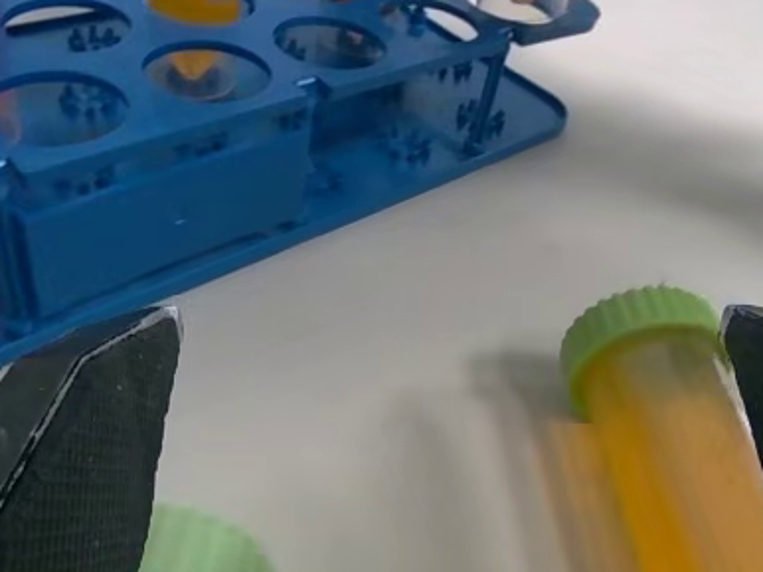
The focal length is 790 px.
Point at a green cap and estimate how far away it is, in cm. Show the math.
Position in the image: (651, 307)
Endpoints: (564, 370), (702, 297)
Span in the image = √((702 - 564)² + (370 - 297)²) = 156 px
Real span ≈ 3.1 cm
Distance = focal length × real span / span in the image = 790 × 3.1 / 156 = 15.7 cm
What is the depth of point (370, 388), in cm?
17.2
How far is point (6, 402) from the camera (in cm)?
6.8
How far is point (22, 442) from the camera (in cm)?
6.3
